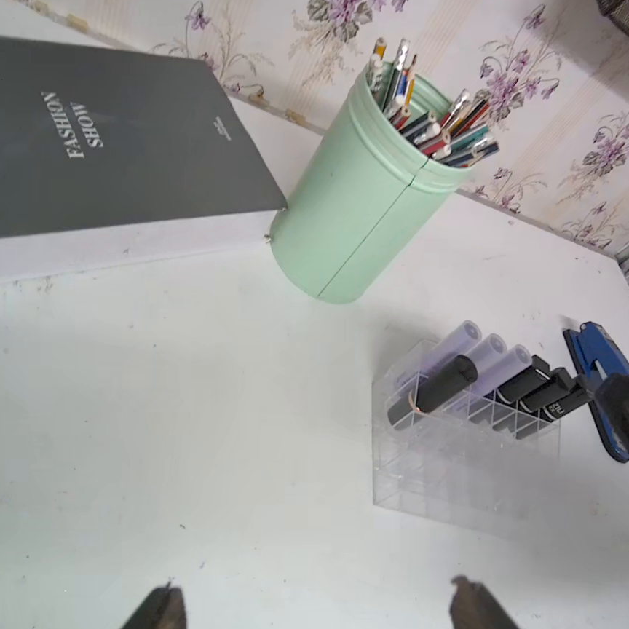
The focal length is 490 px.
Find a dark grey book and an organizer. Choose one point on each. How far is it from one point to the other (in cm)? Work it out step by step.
Dark grey book: pixel (22, 159), depth: about 30.8 cm
Organizer: pixel (459, 474), depth: about 41.0 cm
Difference in the image plane: about 37.1 cm
Depth difference = 41.0 - 30.8 = 10.2 cm
Distance = sqrt(difference in the image plane^2 + depth difference^2) = sqrt(37.1^2 + 10.2^2) = 38.5 cm
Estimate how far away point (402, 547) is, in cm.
35.3
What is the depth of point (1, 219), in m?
0.282
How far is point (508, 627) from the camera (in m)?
0.079
